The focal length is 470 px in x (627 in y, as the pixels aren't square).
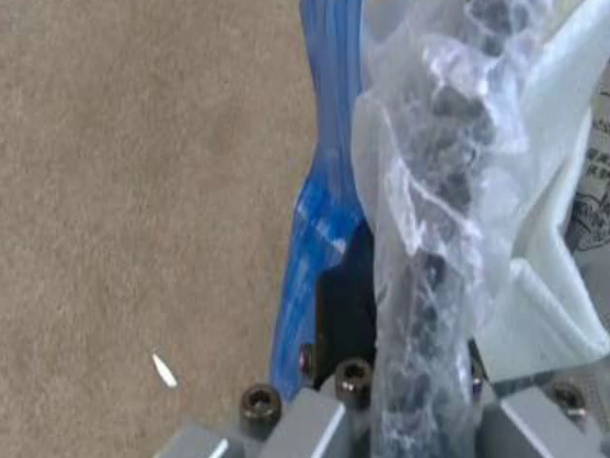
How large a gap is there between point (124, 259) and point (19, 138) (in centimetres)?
12.8

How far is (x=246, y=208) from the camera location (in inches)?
18.47

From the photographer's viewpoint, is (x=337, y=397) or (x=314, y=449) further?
(x=337, y=397)

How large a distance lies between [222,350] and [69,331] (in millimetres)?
137

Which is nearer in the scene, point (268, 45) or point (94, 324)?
point (94, 324)

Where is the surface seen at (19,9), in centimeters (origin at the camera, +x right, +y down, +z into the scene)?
(-27.1, -15.6, 47.1)

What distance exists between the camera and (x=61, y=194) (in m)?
0.453

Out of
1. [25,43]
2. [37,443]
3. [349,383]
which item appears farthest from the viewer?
[25,43]

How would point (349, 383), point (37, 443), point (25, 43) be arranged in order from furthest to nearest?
point (25, 43) → point (37, 443) → point (349, 383)

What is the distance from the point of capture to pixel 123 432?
1.408 feet

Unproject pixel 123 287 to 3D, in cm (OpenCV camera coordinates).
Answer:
(-16.9, 4.1, 44.8)

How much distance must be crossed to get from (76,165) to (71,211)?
0.033m

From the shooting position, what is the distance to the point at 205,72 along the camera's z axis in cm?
48.1

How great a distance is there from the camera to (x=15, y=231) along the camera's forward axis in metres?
0.445

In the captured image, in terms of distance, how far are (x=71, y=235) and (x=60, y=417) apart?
4.89 inches

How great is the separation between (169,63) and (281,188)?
144 millimetres

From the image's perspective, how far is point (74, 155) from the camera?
459 mm

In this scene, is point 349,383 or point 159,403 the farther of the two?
point 159,403

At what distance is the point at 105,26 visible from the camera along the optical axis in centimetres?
47.7

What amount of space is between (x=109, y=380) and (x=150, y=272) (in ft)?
0.266

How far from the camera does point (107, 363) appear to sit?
1.432 feet

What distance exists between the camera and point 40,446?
1.375ft

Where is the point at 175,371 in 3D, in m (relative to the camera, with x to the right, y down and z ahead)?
(-0.121, 0.100, 0.443)
